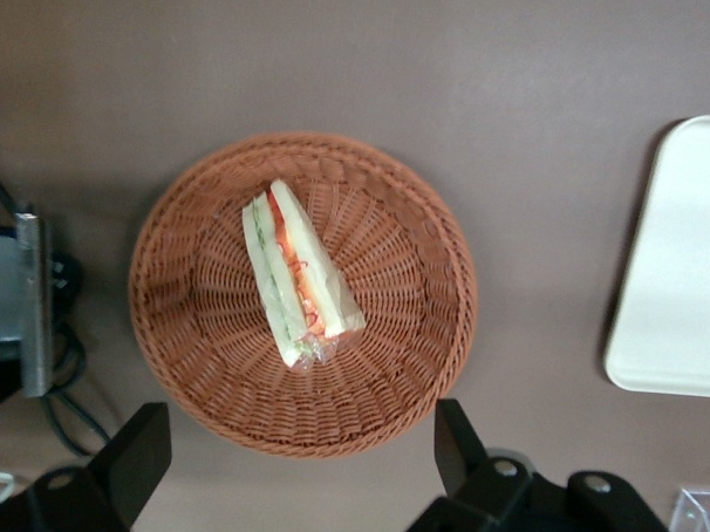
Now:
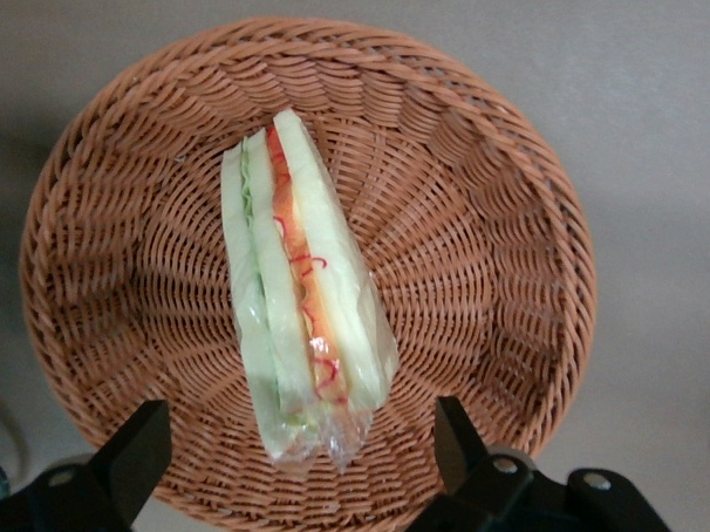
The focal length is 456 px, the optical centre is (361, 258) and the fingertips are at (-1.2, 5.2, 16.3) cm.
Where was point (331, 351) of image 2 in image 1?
[313, 307]
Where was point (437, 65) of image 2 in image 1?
[357, 150]
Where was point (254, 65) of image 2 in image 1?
[257, 160]
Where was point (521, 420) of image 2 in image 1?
[446, 353]
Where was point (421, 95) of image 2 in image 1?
[352, 165]
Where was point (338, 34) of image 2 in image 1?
[301, 140]
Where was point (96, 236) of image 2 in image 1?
[170, 268]
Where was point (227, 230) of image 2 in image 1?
[251, 253]
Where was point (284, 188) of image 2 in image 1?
[280, 225]
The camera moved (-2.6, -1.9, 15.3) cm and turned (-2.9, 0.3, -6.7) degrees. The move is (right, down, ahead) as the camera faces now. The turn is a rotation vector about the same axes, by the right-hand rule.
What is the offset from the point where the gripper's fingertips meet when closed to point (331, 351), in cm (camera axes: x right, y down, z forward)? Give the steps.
Same point in image 1: (313, 307)
Lens distortion: small
Without the rotation = (313, 307) rotated by (2.9, -0.3, 6.7) degrees = (307, 278)
Parallax in y = 278 − 351 = -73 px
Pixels from centre = 278 − 258 = 20 px
Depth = (focal length × move down − pixels from centre × move ahead) / parallax = (456 × (-1.9) − 20 × 15.3) / (-73) = (-866.4 − 306) / (-73) = -1172.4 / (-73) = 16.1 cm
Right of the camera = (x − centre x) × depth / focal length = (331 − 361) × 16.1 / 456 = -1.1 cm
Down from the camera = (y − centre y) × depth / focal length = (351 − 258) × 16.1 / 456 = 3.3 cm
Offset = (right, down, depth) − fingertips = (-1.1, 3.3, 16.1) − (-1.2, 5.2, 16.3) = (0.1, -1.9, -0.2) cm
Would closing now pinch that exact spot? no
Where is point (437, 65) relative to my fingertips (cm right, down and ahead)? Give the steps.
Same point in image 1: (357, 150)
Lens distortion: small
Without the rotation = (357, 150) rotated by (2.9, -0.3, 6.7) degrees = (369, 125)
Parallax in x = 369 − 437 = -68 px
Pixels from centre = 369 − 361 = 8 px
Depth = (focal length × move right − pixels from centre × move ahead) / parallax = (456 × (-2.6) − 8 × 15.3) / (-68) = (-1185.6 − 122.4) / (-68) = -1308 / (-68) = 19.2 cm
Right of the camera = (x − centre x) × depth / focal length = (437 − 361) × 19.2 / 456 = 3.2 cm
Down from the camera = (y − centre y) × depth / focal length = (65 − 258) × 19.2 / 456 = -8.1 cm
Offset = (right, down, depth) − fingertips = (3.2, -8.1, 19.2) − (-1.2, 5.2, 16.3) = (4.4, -13.3, 2.9) cm
Would closing now pinch that exact spot? no
